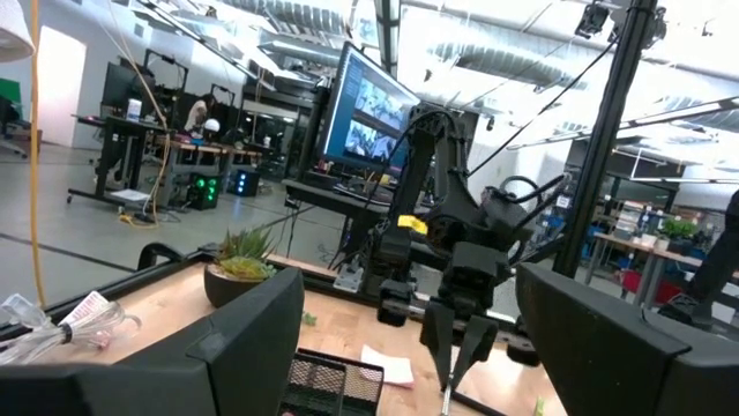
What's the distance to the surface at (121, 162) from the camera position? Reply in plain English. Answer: That's 3.83 m.
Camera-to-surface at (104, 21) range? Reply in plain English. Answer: The surface at (104, 21) sits about 4.75 m away.
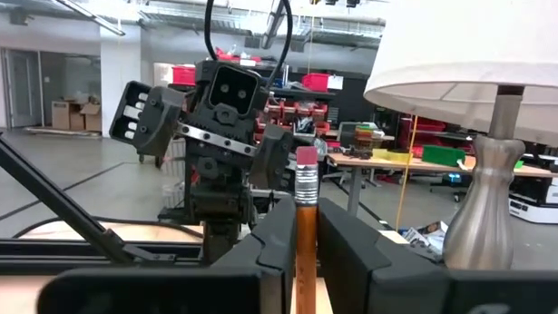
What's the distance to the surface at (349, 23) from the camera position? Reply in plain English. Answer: That's 4.93 m.
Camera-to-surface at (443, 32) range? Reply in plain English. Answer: The surface at (443, 32) sits about 0.21 m away.
